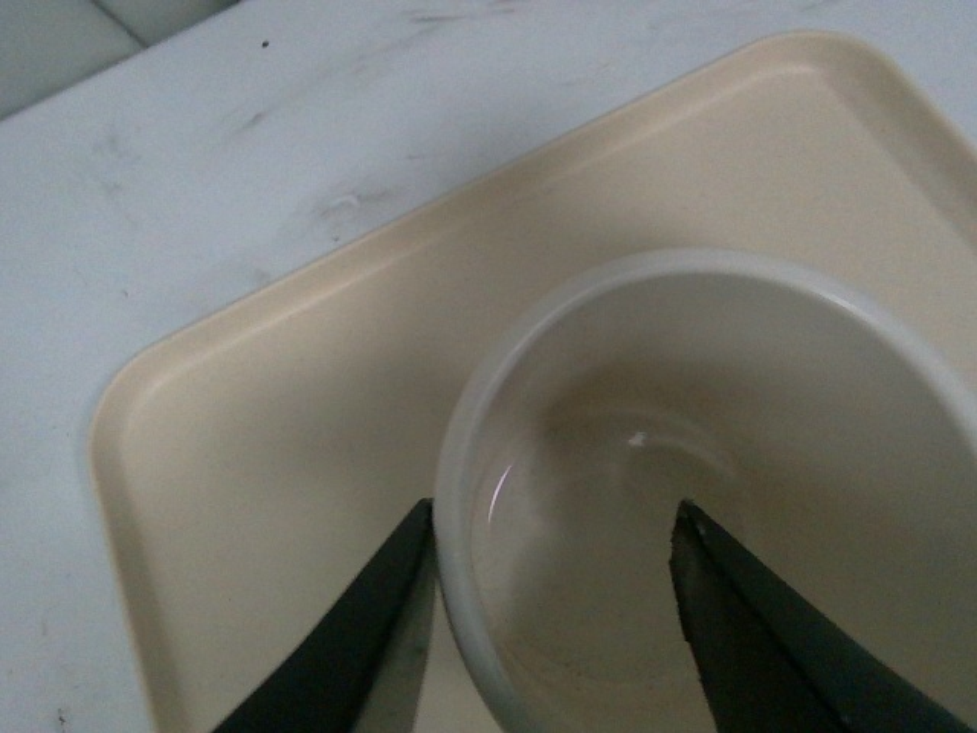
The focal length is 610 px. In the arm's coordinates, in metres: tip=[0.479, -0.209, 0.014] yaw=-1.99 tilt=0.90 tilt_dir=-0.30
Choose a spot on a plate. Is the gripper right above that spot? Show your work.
Plate: pixel (274, 460)
Going straight down, the gripper lands at: (553, 545)
Offset right in the picture ≈ -0.091 m
Offset up in the picture ≈ 0.027 m
Picture right, in the arm's axes = (cos(yaw), sin(yaw)) = (cos(-1.99), sin(-1.99)) = (-0.407, -0.913)
Picture up, in the arm's axes = (-sin(yaw), cos(yaw)) = (0.913, -0.407)
Move = offset right · picture right + offset up · picture up = -0.091 · (-0.407, -0.913) + 0.027 · (0.913, -0.407) = (0.062, 0.072) m
Goal = tip + move = (0.479, -0.209) + (0.062, 0.072) = (0.541, -0.137) m
Distance to move = √(0.062² + 0.072²) = 0.095 m
Lined up (within 0.02 m)? 0.095 ≥ 0.02, so no
